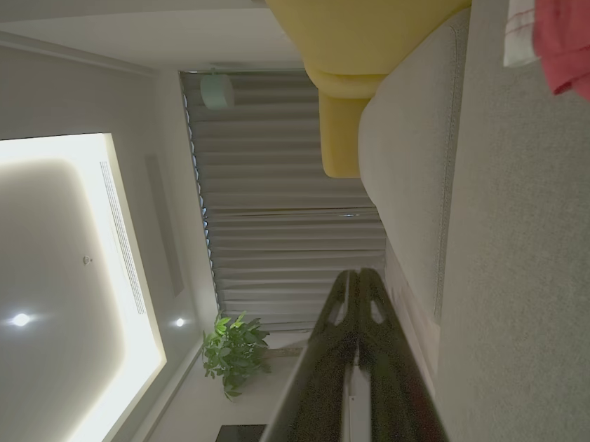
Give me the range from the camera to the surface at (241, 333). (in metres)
3.65m
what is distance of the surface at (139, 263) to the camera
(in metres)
3.29m
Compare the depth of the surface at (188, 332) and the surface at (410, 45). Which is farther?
the surface at (188, 332)
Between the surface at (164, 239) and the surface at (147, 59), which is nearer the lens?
the surface at (147, 59)
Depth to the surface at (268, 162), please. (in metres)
3.85m
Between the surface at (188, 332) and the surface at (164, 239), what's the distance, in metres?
1.14m
